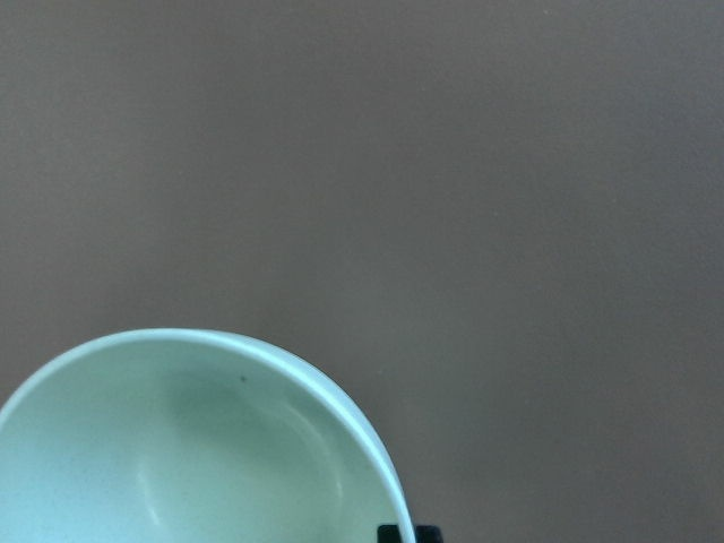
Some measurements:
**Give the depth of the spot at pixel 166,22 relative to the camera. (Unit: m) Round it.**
0.22 meters

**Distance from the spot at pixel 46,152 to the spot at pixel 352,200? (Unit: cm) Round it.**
16 centimeters

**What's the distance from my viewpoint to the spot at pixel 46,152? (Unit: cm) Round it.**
25 centimeters

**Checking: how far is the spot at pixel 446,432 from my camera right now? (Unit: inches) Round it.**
8 inches

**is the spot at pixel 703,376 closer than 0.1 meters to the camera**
No

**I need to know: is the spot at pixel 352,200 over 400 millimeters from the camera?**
No

